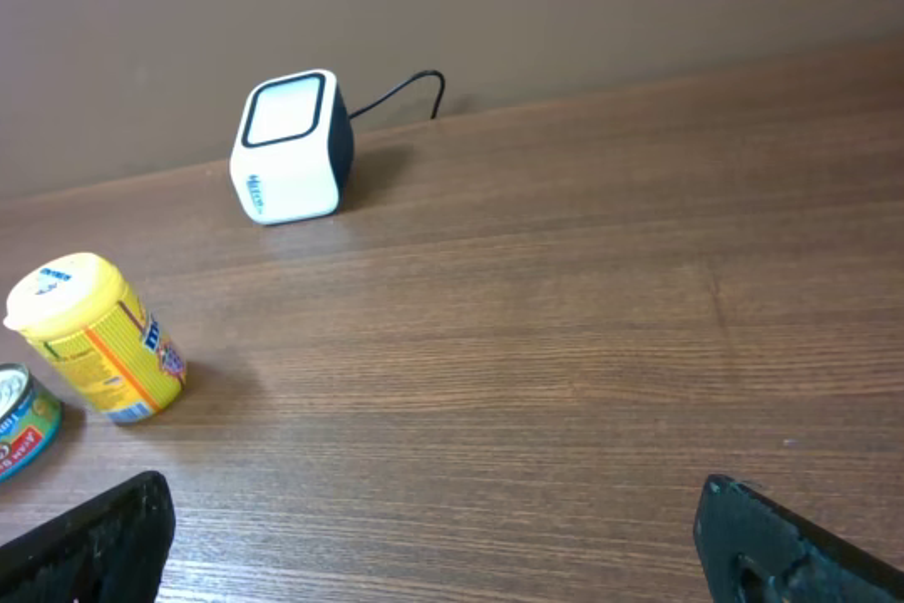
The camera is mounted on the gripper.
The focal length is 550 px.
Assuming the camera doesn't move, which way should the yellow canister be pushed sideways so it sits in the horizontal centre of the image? right
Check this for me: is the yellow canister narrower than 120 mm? yes
